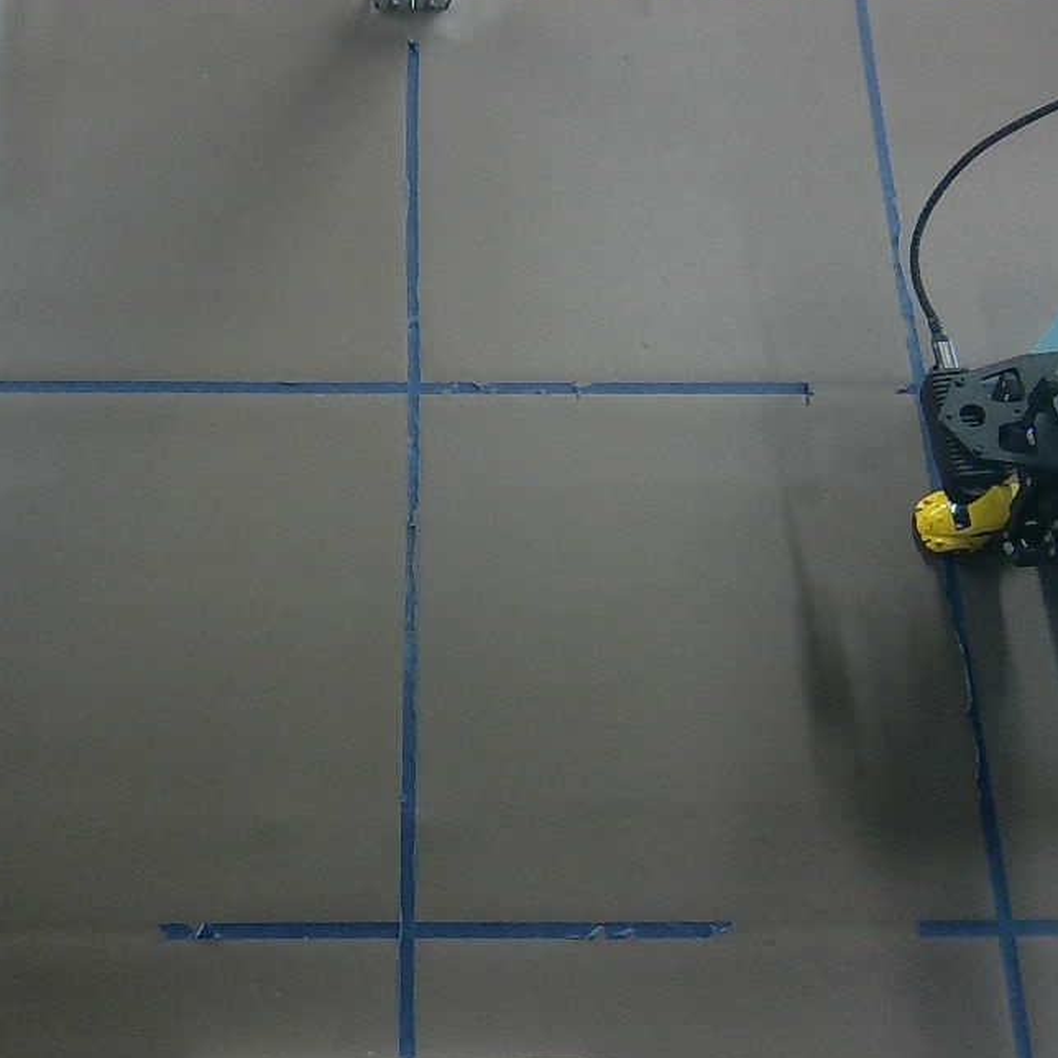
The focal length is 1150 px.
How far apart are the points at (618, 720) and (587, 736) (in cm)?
2.6
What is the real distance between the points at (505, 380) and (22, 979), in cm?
54.2
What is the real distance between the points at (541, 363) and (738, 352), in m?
0.16
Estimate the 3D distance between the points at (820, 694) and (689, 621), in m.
0.10
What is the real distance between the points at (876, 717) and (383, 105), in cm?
63.6
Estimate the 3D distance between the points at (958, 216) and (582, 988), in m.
0.69
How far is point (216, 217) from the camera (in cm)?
95.2
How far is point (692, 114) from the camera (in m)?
0.99
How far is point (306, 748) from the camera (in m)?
0.80
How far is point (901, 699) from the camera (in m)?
0.82
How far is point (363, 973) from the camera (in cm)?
74.5
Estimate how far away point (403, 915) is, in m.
0.76
